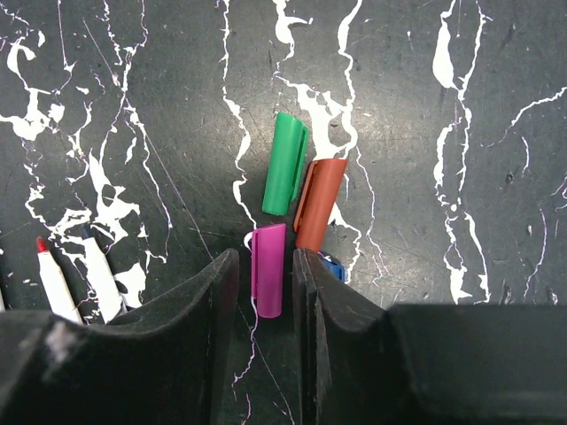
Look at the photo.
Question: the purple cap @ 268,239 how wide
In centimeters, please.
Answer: 1.4 centimeters

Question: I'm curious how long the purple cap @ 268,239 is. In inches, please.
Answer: 1.6 inches

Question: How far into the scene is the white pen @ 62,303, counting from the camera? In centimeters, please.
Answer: 15.6 centimeters

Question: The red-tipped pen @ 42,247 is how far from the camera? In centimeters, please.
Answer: 15.4 centimeters

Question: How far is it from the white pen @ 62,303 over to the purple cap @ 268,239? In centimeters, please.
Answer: 9.8 centimeters

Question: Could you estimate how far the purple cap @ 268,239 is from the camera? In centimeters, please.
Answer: 15.0 centimeters

